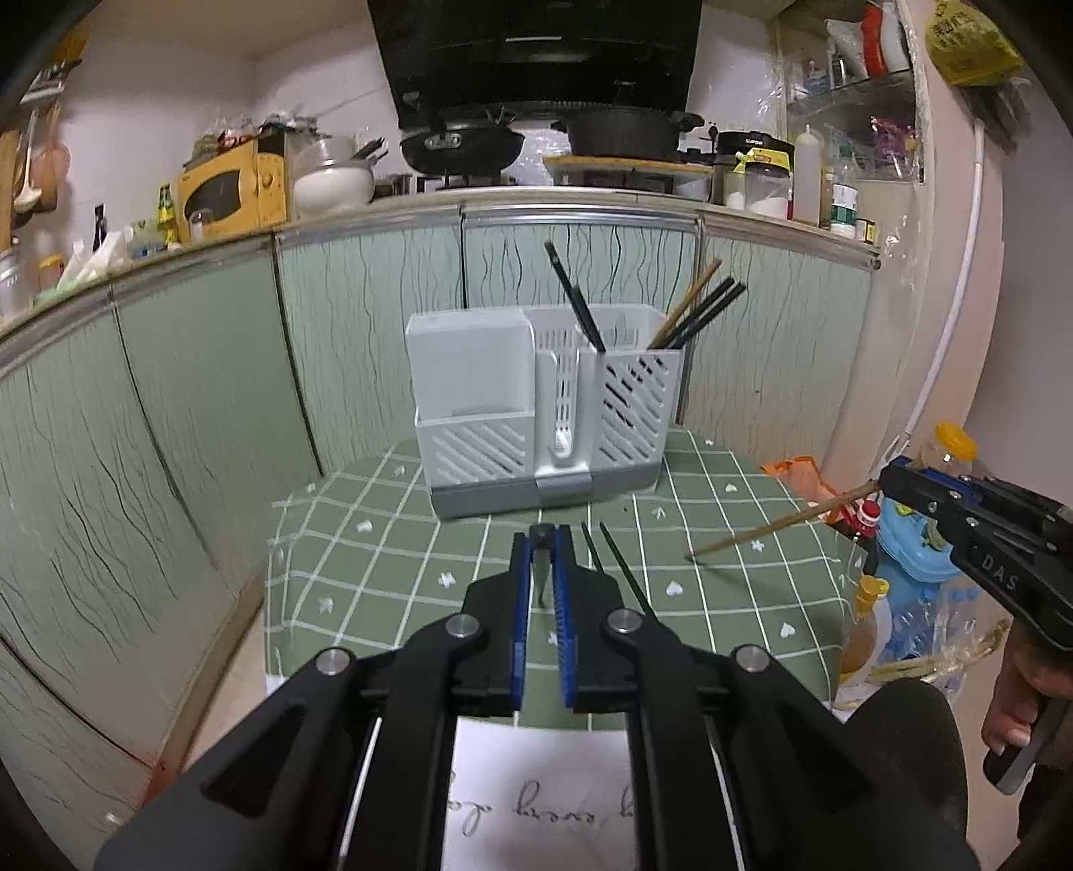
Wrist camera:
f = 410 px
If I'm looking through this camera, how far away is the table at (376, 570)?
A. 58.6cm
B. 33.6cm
B. 33.6cm
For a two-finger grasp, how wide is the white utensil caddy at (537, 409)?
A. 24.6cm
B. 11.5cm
A. 24.6cm
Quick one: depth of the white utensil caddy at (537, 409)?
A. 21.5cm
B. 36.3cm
B. 36.3cm
